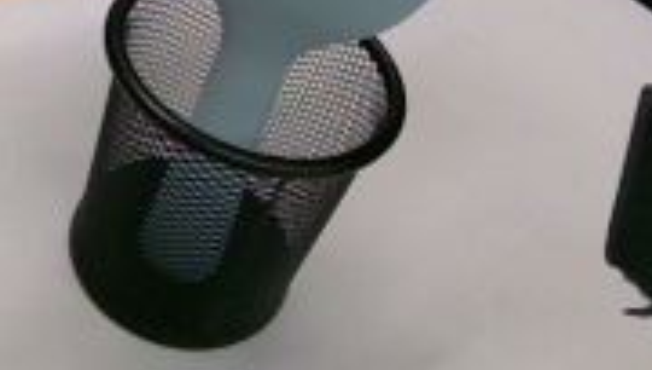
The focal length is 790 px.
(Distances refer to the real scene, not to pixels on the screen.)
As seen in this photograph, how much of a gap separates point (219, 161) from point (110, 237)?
0.212 feet

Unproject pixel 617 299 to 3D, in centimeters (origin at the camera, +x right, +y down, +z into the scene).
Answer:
(12.0, 4.7, 36.4)

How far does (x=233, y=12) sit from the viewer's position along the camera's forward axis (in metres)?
0.197

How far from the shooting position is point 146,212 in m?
0.226

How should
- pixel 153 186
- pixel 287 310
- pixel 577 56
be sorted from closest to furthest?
pixel 153 186 → pixel 287 310 → pixel 577 56

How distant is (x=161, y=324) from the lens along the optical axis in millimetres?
258

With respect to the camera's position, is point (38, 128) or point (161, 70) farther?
point (38, 128)

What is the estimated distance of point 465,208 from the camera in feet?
1.207

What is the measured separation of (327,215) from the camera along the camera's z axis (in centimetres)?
24.2

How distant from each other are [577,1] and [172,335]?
1.309 ft

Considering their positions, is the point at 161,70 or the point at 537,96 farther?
the point at 537,96

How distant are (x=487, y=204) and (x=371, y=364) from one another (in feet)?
0.372

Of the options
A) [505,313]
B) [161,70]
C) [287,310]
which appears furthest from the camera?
[505,313]

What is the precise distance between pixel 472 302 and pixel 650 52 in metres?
0.283

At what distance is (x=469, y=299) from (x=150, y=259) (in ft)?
0.475

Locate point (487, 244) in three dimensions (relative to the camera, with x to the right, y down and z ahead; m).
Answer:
(0.066, 0.025, 0.358)

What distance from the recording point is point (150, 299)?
0.251 meters

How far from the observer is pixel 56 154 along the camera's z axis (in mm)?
301

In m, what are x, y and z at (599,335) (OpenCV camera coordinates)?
(0.106, 0.059, 0.345)

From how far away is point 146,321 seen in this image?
258mm

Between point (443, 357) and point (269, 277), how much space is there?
0.290 feet

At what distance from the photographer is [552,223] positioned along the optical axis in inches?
15.10

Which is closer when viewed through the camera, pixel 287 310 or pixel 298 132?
pixel 298 132
